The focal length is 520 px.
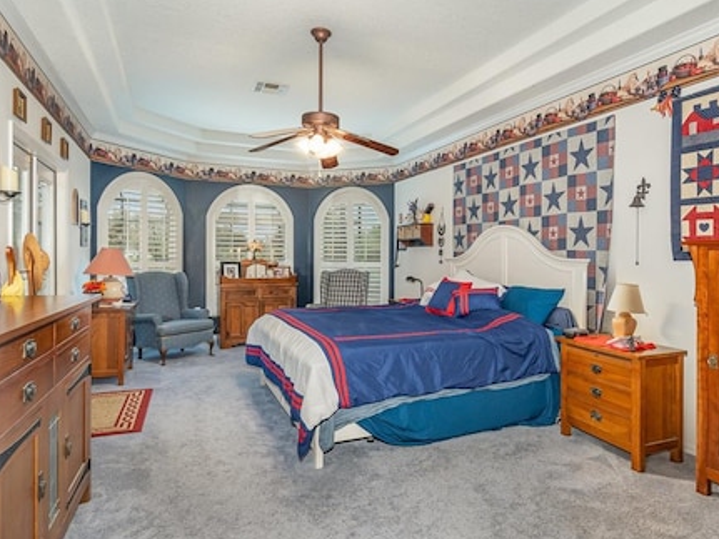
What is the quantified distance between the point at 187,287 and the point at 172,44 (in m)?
3.73

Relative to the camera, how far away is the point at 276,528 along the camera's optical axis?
2.37m

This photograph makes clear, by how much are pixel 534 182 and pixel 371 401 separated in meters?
2.59

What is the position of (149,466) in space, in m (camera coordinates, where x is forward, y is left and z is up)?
(3.11, 1.22, -1.16)

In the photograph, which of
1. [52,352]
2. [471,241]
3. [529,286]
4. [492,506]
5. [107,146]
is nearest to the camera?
[52,352]

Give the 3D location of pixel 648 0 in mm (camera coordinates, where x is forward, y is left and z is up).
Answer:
(3136, -1773, 1642)

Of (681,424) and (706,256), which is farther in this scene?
(681,424)

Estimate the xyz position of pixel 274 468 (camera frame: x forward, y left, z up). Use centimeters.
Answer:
(306, 49, -117)

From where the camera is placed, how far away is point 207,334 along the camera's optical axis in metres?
6.36

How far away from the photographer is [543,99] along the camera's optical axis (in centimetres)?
447

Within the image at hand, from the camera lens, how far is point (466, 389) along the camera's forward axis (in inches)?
137

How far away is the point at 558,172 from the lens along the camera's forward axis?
169 inches

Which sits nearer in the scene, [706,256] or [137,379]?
[706,256]

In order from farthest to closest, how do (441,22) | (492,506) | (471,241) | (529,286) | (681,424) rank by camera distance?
(471,241) > (529,286) > (441,22) > (681,424) > (492,506)

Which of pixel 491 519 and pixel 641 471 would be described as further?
pixel 641 471

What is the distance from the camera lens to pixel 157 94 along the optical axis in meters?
5.61

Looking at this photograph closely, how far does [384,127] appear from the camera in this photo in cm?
660

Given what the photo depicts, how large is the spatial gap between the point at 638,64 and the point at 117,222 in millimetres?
5949

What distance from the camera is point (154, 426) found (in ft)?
12.6

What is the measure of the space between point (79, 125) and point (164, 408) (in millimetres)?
3233

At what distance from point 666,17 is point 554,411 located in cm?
270

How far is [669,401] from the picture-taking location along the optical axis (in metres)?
3.07

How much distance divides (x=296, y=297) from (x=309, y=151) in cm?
359
